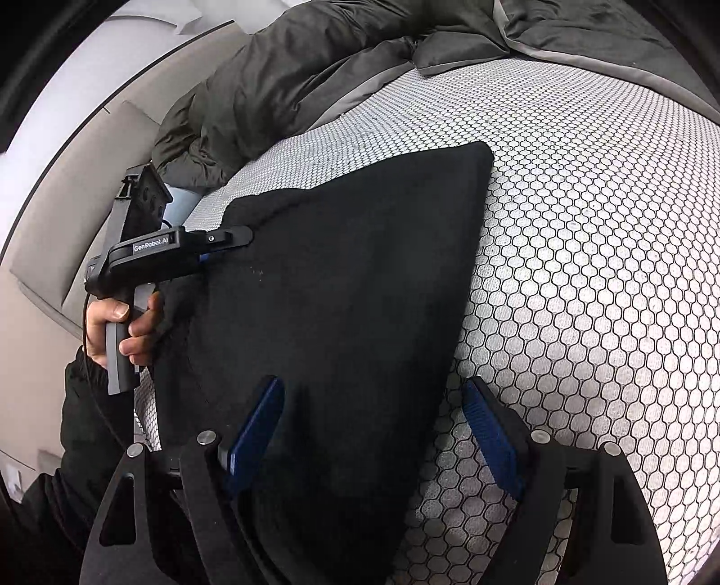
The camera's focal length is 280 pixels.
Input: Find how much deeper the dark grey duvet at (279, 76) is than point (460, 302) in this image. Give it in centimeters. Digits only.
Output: 30.0
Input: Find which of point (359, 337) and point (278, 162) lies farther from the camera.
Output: point (278, 162)
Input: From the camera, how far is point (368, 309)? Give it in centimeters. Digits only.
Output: 14.6
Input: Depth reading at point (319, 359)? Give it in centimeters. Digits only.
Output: 14.5
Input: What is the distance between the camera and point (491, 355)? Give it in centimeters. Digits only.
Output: 12.7
